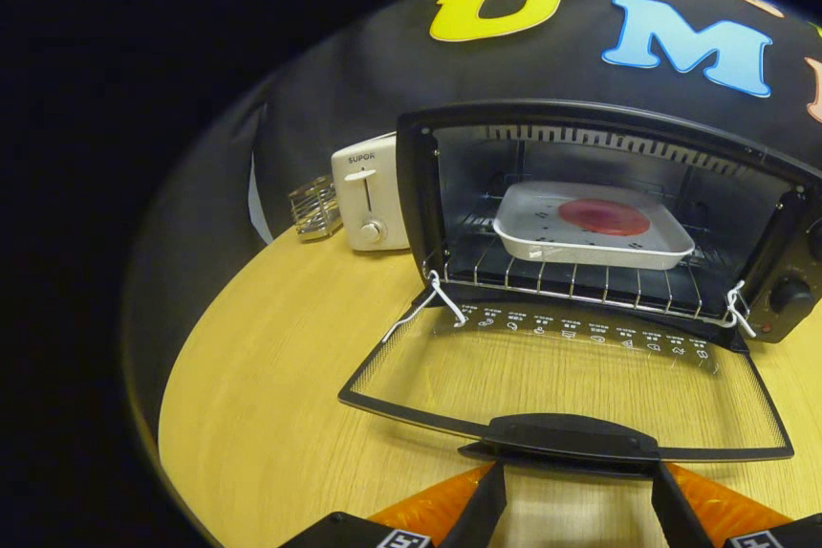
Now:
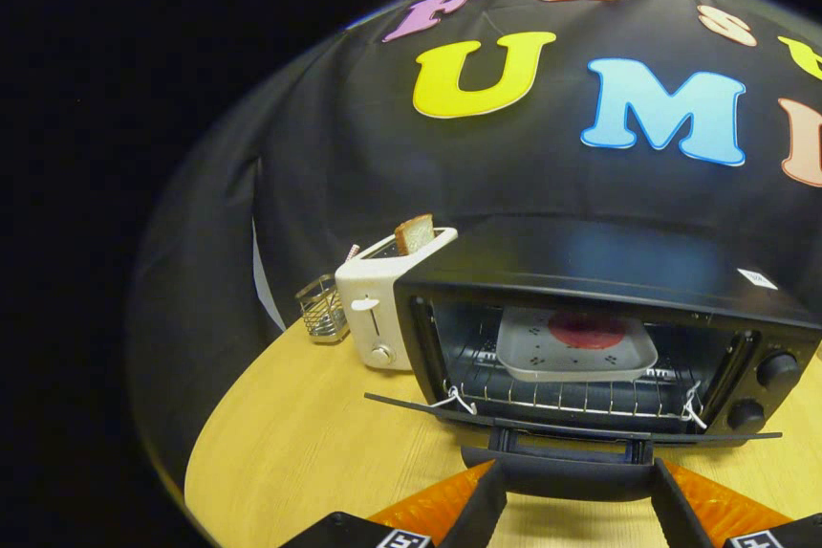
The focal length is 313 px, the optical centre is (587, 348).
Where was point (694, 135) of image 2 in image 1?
[719, 66]
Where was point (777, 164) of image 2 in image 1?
[802, 105]
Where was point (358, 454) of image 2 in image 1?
[329, 351]
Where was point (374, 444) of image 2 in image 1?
[348, 337]
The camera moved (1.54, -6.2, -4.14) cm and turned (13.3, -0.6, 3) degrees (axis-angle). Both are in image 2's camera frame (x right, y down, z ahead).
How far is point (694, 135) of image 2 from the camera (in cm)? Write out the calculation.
In image 1: (719, 66)
Lens distortion: too large to triangulate
Depth ≈ 49.2 cm
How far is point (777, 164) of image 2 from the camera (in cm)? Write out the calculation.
In image 1: (802, 105)
Lens distortion: too large to triangulate
Depth ≈ 51.9 cm
